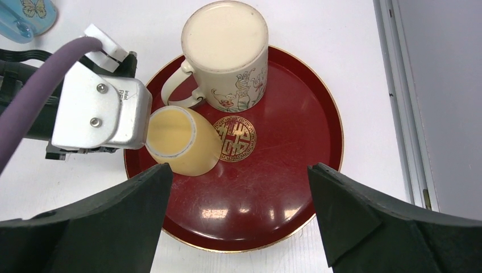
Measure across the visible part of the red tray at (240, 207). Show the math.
Real size ≈ 28.3 cm
Edge pixels: (232, 251), (292, 56)
Size in pixels = sqrt((292 - 232)^2 + (251 - 56)^2) = 204 px
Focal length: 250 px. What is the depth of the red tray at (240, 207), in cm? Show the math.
Distance from the camera = focal length * real size / size in pixels = 250 * 28.3 / 204 = 34.7 cm
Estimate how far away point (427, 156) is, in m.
0.38
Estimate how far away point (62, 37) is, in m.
0.44
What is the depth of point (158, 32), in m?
0.42
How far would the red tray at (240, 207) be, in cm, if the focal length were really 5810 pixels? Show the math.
Distance from the camera = focal length * real size / size in pixels = 5810 * 28.3 / 204 = 806.0 cm
